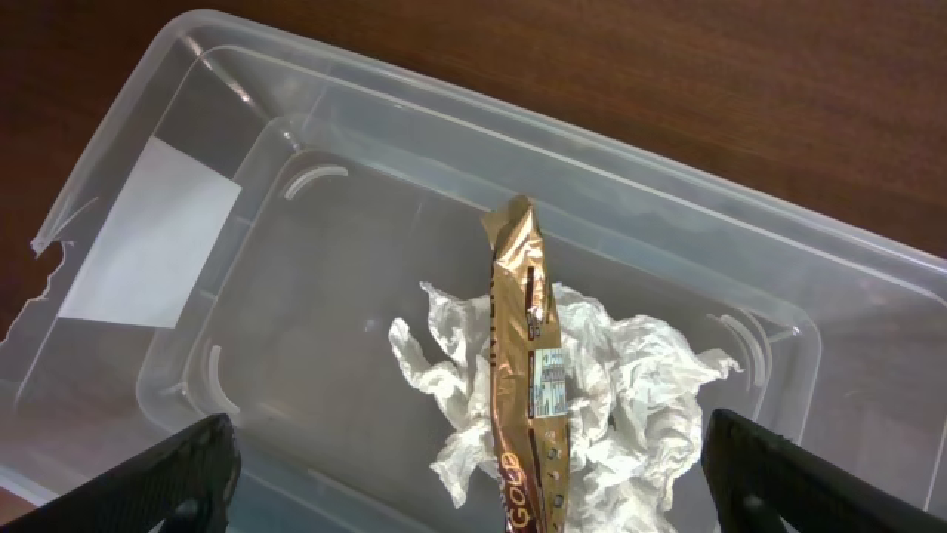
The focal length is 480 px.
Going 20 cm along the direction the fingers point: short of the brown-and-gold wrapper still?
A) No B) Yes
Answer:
A
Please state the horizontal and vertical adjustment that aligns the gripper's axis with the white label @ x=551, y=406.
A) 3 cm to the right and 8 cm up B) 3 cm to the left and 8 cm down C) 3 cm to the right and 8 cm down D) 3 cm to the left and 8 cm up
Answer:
C
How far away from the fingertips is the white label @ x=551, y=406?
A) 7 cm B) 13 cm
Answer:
B
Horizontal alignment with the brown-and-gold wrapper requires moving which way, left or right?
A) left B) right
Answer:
B
